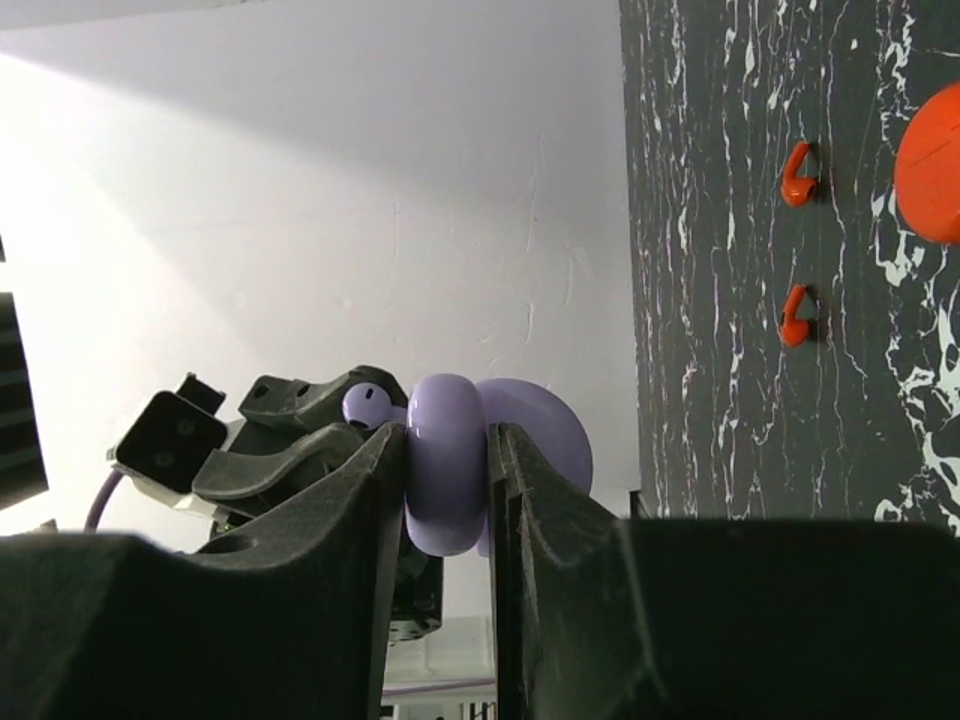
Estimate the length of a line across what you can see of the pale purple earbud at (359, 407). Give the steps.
Real size ≈ 1.8 cm
Endpoints: (342, 412), (390, 399)
Size in pixels = sqrt((390 - 342)^2 + (412 - 399)^2) = 50 px
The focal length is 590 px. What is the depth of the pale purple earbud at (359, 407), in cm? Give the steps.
Depth = focal length * real size / size in pixels = 590 * 1.8 / 50 = 21.2 cm
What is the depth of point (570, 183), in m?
0.815
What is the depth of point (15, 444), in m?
2.166
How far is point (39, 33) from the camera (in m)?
0.820
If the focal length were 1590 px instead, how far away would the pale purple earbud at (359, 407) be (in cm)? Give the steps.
Depth = focal length * real size / size in pixels = 1590 * 1.8 / 50 = 57.2 cm
